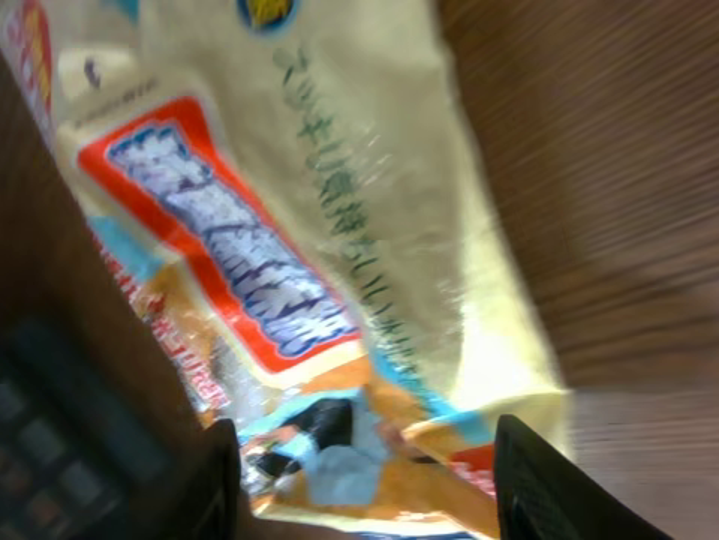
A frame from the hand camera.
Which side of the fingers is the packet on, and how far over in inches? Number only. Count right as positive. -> -1.1
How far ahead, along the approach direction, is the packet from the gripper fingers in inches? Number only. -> 2.2
